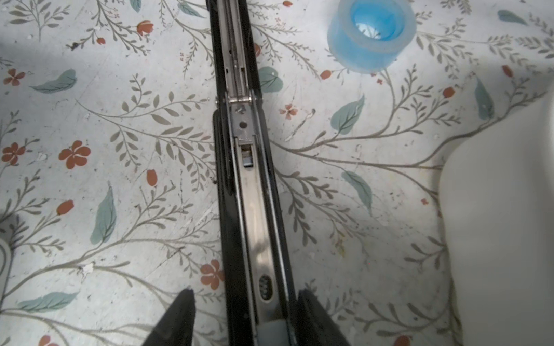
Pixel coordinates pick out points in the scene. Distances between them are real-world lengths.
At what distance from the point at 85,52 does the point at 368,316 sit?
0.229 meters

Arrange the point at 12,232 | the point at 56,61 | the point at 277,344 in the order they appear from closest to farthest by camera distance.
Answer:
1. the point at 277,344
2. the point at 12,232
3. the point at 56,61

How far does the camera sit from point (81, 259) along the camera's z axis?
110 mm

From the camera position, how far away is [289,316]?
0.294 feet

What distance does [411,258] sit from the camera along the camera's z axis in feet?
0.461

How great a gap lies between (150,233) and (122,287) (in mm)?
28

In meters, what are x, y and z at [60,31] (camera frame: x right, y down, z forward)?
(-0.149, -0.092, 0.138)

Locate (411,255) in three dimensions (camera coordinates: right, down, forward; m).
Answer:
(0.074, 0.043, 0.141)

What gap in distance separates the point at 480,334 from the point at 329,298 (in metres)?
0.065

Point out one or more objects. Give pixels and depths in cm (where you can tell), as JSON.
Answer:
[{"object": "black stapler", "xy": [242, 184]}, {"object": "table", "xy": [108, 113], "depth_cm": 13.1}]

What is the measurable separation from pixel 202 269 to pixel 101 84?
12.7 centimetres

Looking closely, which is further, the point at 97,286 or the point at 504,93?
the point at 504,93

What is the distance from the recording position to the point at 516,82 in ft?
0.608

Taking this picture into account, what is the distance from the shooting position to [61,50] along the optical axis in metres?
0.135

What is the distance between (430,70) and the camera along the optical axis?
0.177m

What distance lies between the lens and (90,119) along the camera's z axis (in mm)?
128

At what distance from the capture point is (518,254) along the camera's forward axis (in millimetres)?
103

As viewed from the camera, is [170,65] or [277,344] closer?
[277,344]
